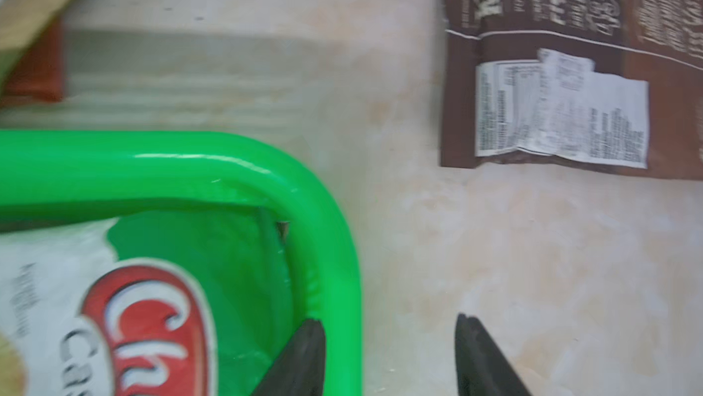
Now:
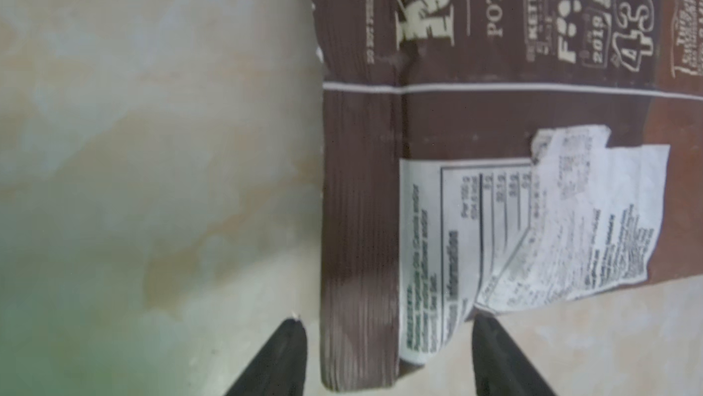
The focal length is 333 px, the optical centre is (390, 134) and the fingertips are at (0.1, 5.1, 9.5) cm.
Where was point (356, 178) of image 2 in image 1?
[458, 69]
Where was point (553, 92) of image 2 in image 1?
[550, 34]
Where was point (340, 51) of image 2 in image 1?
[453, 21]
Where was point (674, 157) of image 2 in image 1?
[652, 89]
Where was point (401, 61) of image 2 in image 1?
[478, 26]
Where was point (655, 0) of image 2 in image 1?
[618, 1]
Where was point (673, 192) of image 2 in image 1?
[655, 111]
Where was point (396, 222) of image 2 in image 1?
[474, 88]
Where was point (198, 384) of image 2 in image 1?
[385, 162]
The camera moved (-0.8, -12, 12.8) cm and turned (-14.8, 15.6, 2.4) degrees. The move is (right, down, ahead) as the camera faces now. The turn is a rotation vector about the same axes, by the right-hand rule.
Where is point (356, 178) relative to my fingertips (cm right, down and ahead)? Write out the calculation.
Match in image 1: (458, 69)
Lens distortion: small, but non-square pixels can throw off triangulation
Estimated depth ≈ 10.4 cm
Right of the camera = (x - centre x) · depth / focal length = (356 - 390) · 10.4 / 333 = -1.1 cm
Down from the camera = (y - centre y) · depth / focal length = (178 - 134) · 10.4 / 333 = 1.4 cm
Offset = (right, down, depth) - fingertips = (-1.1, 1.4, 10.4) - (0.1, 5.1, 9.5) = (-1.2, -3.7, 0.9) cm
Between the fingers? no
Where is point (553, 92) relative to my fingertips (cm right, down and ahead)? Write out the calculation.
Match in image 1: (550, 34)
Lens distortion: small, but non-square pixels can throw off triangulation
Estimated depth ≈ 11.4 cm
Right of the camera = (x - centre x) · depth / focal length = (553 - 390) · 11.4 / 333 = 5.6 cm
Down from the camera = (y - centre y) · depth / focal length = (92 - 134) · 11.4 / 333 = -1.4 cm
Offset = (right, down, depth) - fingertips = (5.6, -1.4, 11.4) - (0.1, 5.1, 9.5) = (5.5, -6.5, 1.9) cm
Between the fingers? no
